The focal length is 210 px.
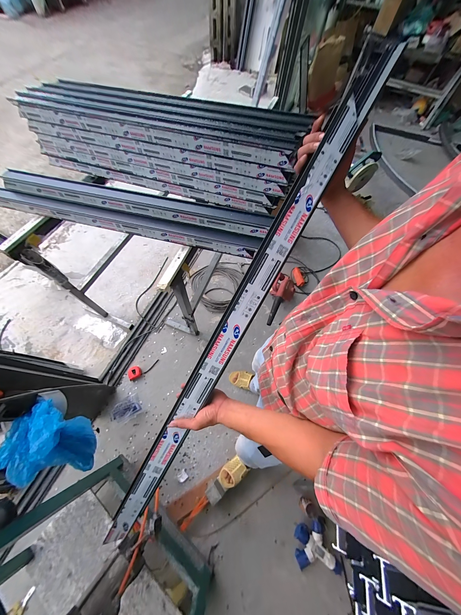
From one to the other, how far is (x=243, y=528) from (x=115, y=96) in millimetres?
1949

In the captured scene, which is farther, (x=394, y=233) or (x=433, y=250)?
(x=394, y=233)

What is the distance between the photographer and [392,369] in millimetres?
182

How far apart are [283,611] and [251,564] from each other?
210 mm

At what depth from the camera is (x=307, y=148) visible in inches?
16.52

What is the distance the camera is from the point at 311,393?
331 millimetres

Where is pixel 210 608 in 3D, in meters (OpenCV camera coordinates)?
(-0.088, 1.321, 0.916)

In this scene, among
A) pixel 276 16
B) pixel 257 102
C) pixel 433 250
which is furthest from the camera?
pixel 257 102

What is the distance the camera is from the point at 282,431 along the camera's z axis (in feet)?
1.261

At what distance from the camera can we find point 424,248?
0.203m

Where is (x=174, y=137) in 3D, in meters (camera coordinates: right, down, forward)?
(-0.193, -0.581, 0.714)

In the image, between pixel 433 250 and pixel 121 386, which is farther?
pixel 121 386

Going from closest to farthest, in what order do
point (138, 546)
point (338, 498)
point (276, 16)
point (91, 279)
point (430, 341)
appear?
1. point (430, 341)
2. point (338, 498)
3. point (138, 546)
4. point (91, 279)
5. point (276, 16)

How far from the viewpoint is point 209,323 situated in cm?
145.2

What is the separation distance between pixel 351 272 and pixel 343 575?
148.8 centimetres

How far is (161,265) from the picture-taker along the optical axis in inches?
65.20

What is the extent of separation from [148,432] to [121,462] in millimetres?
186

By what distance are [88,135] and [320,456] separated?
122.4cm

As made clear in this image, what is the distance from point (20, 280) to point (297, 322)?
2.019 meters

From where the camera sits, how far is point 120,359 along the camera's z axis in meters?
1.359

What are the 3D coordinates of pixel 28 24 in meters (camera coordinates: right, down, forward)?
(-1.389, -1.944, 1.433)

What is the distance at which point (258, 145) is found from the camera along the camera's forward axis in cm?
67.0
